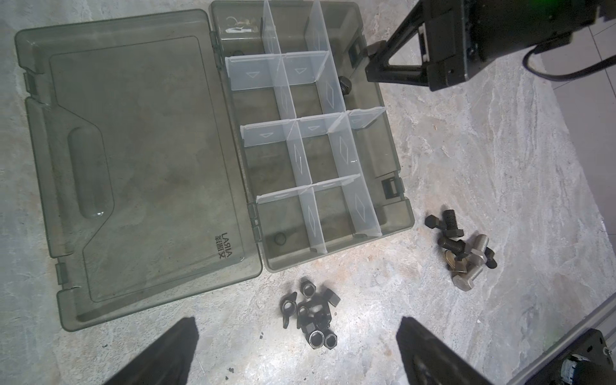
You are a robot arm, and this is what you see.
Query: Estimate the left/right move needed to align the gripper with the lid at pixel [133, 150].
Result: 7.4 inches left
Query: How far is the lid at pixel [133, 150] beyond where the jaws currently end, along the gripper axis?
Result: 7.5 inches
